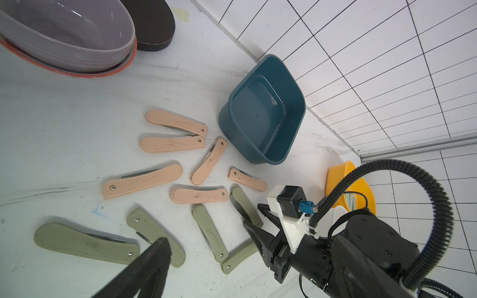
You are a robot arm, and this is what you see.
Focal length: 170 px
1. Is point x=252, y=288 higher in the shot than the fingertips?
No.
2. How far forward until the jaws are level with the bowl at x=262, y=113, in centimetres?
35.6cm.
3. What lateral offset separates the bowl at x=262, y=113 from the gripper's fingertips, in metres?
0.040m right.
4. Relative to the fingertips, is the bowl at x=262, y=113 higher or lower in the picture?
Higher.
